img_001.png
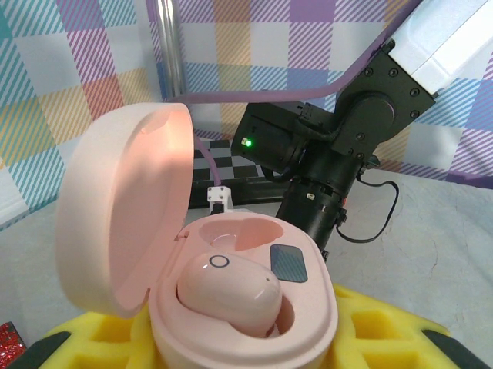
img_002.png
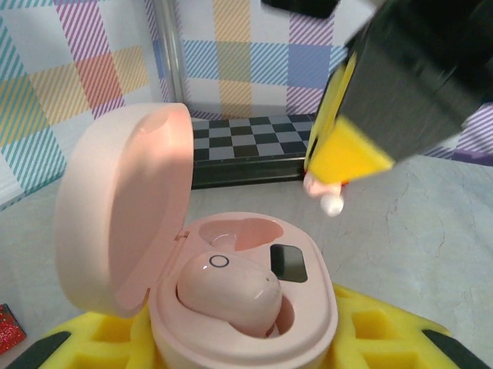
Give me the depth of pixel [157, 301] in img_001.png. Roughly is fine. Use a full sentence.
Looking through the camera, pixel [157, 301] in img_001.png is about 63 millimetres away.
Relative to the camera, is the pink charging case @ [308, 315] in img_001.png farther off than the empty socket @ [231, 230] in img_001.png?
No
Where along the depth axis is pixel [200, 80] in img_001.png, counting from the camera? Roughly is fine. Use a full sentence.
Pixel [200, 80] in img_001.png is at a depth of 762 millimetres.
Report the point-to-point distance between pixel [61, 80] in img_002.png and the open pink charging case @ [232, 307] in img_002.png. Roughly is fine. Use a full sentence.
The real-world distance between pixel [61, 80] in img_002.png and the open pink charging case @ [232, 307] in img_002.png is approximately 594 millimetres.
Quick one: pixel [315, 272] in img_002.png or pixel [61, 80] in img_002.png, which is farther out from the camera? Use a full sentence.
Depth comparison of pixel [61, 80] in img_002.png and pixel [315, 272] in img_002.png: the farther is pixel [61, 80] in img_002.png.
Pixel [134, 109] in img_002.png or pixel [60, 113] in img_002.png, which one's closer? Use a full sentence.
Comparing pixel [60, 113] in img_002.png and pixel [134, 109] in img_002.png, the smaller distance from the camera belongs to pixel [134, 109] in img_002.png.
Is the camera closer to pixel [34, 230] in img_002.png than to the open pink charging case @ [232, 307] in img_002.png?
No
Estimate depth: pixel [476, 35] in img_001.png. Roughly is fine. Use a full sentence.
Pixel [476, 35] in img_001.png appears at a camera distance of 201 millimetres.
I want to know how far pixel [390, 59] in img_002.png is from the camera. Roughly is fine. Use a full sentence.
The camera sees pixel [390, 59] in img_002.png at a depth of 128 millimetres.
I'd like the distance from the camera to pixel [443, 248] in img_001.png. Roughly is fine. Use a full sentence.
Relative to the camera, pixel [443, 248] in img_001.png sits at a depth of 401 millimetres.
